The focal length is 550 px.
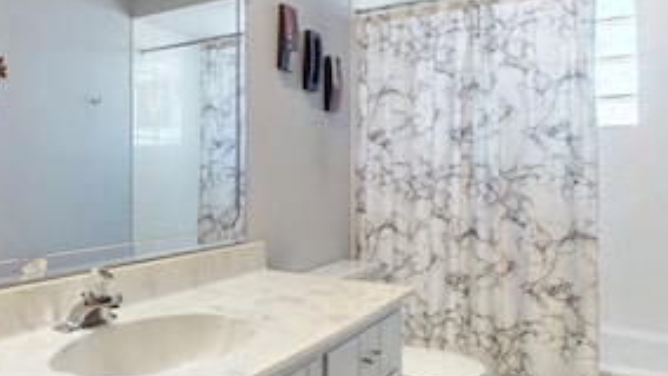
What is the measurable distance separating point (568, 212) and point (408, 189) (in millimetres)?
654

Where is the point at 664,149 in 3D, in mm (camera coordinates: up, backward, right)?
(203, -3100, 1593)

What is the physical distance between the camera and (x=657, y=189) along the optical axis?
10.2 feet

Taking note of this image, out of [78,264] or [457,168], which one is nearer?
[78,264]

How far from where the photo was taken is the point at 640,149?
3.14 metres

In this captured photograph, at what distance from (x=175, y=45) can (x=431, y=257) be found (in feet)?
5.18

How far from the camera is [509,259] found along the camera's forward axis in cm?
256

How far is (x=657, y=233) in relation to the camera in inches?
123

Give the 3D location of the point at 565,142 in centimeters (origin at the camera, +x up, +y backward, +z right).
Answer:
(20, -251, 92)

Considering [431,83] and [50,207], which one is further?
[431,83]

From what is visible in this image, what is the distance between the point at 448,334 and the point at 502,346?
229 millimetres

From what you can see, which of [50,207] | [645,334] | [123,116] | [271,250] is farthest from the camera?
[645,334]

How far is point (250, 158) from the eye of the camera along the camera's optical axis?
75.9 inches

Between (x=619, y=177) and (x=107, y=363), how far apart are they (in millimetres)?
2823

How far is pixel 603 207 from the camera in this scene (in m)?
3.19

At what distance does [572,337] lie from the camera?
2464mm

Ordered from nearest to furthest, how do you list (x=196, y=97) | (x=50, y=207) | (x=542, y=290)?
(x=50, y=207), (x=196, y=97), (x=542, y=290)

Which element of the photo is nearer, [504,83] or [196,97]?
[196,97]

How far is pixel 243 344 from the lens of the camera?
1211mm

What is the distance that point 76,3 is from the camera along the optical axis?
4.29 ft

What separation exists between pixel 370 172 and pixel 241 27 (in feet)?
3.66

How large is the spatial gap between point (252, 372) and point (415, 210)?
1.80 metres

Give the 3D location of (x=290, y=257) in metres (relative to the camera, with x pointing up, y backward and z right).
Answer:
(-0.28, -2.22, -0.20)
